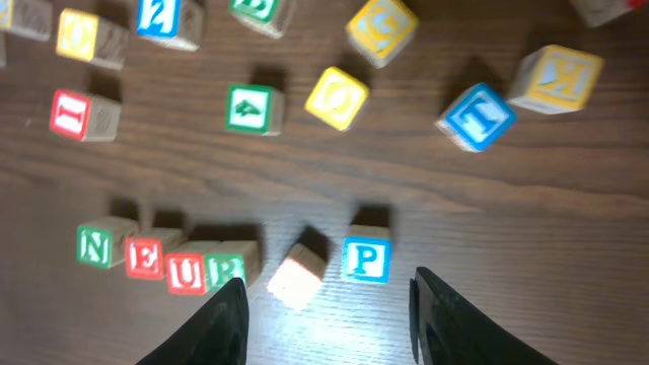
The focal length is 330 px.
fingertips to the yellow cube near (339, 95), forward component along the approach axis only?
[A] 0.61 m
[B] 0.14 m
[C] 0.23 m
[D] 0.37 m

[B] 0.14 m

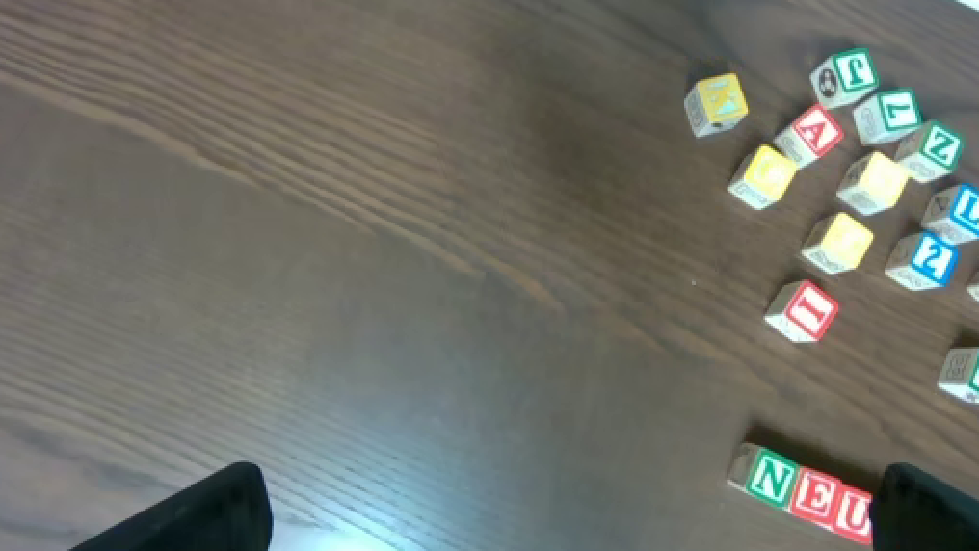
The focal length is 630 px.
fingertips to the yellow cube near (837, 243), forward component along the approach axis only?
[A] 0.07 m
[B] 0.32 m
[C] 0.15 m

[B] 0.32 m

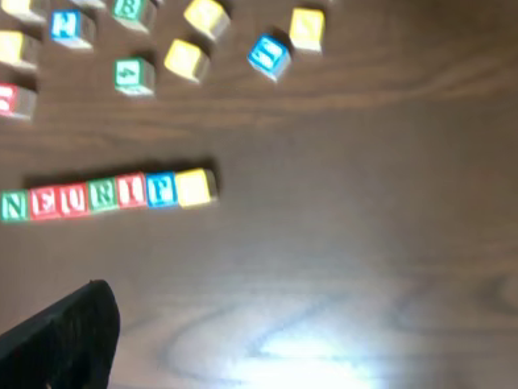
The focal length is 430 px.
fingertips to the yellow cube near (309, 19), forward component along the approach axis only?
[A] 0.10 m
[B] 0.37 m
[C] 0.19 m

[B] 0.37 m

